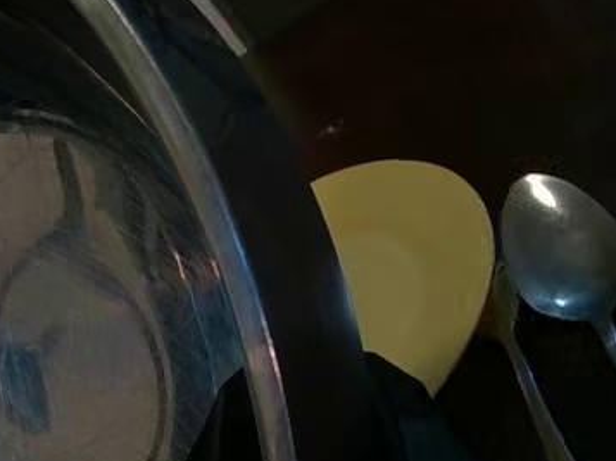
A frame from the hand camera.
- So is point 207,435 further from the camera than 2 inches, would you say? (yes/no)
- Yes.
- Tell me the distance between the camera and point 432,252. Give it in inches. A rough figure will do.
- About 12 inches.
- What is the distance between the camera and point 97,140? Give it in inches. A rough figure will do.
- Looks like 5 inches.
